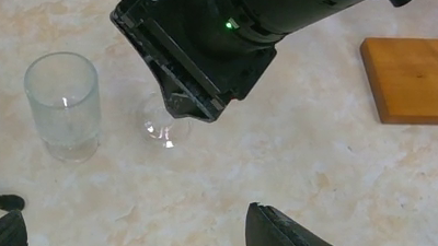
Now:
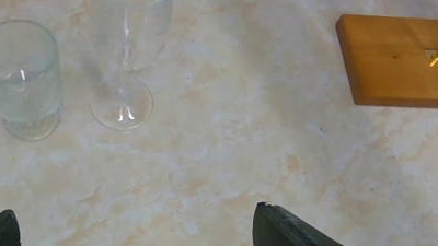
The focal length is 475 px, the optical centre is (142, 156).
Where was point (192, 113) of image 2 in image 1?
[222, 135]
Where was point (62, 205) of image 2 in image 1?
[102, 222]
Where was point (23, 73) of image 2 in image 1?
[65, 100]
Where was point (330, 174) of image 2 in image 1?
[359, 191]
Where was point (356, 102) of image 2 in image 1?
[382, 121]
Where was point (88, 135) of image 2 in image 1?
[124, 157]
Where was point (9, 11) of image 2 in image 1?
[49, 45]
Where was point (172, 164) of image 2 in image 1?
[205, 183]
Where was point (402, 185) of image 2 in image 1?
[432, 200]
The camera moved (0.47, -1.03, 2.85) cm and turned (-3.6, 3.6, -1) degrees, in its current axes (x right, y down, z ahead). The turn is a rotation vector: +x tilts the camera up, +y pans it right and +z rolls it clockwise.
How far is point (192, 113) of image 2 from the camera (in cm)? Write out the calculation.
Match in image 1: (222, 135)
Lens distortion: small
Corrected for the turn = (222, 135) rotated by (3.6, -3.6, 1) degrees = (192, 106)
Shift in y = 106 - 113 = -7 px, too small to triangulate
Depth ~ 51.9 cm
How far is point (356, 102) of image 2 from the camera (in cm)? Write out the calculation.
Match in image 1: (382, 121)
Lens distortion: small
Corrected for the turn = (382, 121) rotated by (3.6, -3.6, 1) degrees = (348, 96)
Shift in x = 348 - 356 = -8 px, too small to triangulate
Depth ~ 54.3 cm
